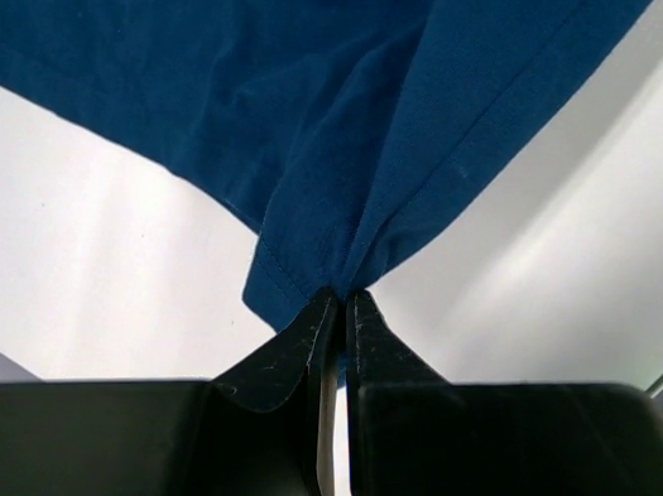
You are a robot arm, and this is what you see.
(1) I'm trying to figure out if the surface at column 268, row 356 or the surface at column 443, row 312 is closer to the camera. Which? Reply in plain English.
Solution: The surface at column 268, row 356 sits closer.
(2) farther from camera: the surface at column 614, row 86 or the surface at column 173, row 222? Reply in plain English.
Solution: The surface at column 173, row 222 lies farther out.
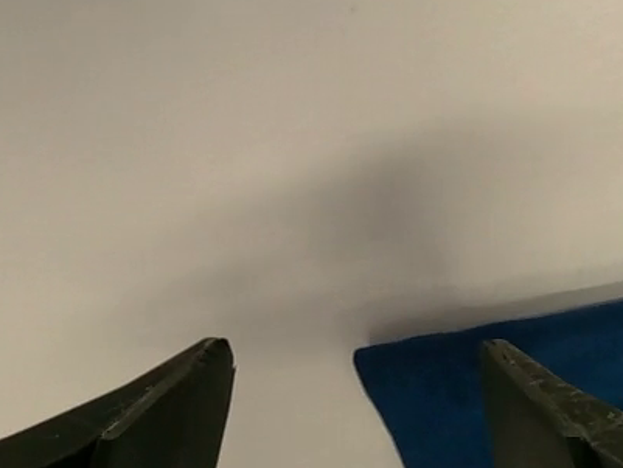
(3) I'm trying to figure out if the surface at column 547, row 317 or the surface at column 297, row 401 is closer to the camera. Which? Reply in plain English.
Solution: The surface at column 547, row 317 sits closer.
